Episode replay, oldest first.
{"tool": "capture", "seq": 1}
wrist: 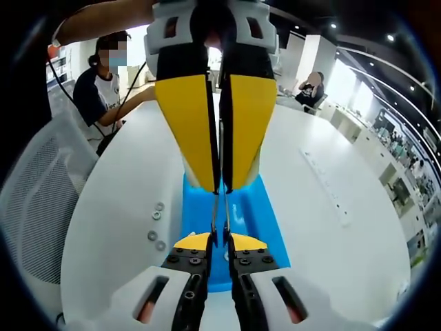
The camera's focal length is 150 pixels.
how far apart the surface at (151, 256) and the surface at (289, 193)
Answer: Approximately 28 cm
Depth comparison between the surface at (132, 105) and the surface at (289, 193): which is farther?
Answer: The surface at (132, 105)
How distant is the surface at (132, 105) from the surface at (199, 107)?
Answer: Approximately 64 cm
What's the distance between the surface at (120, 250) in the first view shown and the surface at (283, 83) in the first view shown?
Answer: Approximately 397 cm
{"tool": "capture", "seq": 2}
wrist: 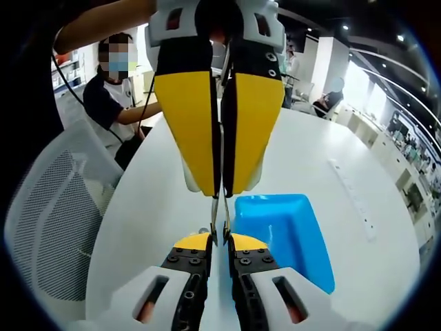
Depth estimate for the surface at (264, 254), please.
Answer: Approximately 7 cm
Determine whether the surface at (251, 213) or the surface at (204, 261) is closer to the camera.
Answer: The surface at (204, 261)
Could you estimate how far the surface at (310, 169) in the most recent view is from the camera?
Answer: Approximately 34 cm
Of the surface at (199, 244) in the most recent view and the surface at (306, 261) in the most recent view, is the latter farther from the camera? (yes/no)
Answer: Yes
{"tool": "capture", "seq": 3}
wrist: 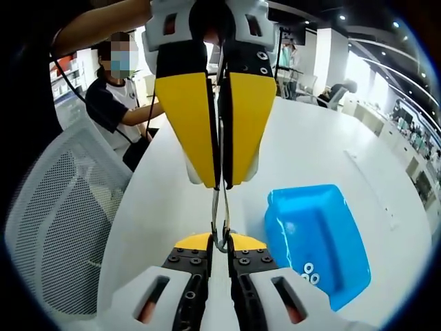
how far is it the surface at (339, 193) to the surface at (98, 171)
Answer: Approximately 40 cm
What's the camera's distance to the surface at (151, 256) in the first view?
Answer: Approximately 16 cm
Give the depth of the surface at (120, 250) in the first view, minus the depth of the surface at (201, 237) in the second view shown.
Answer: 5 cm
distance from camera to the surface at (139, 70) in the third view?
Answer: Approximately 287 cm
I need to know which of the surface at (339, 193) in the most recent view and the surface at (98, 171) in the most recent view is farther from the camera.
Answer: The surface at (98, 171) in the most recent view
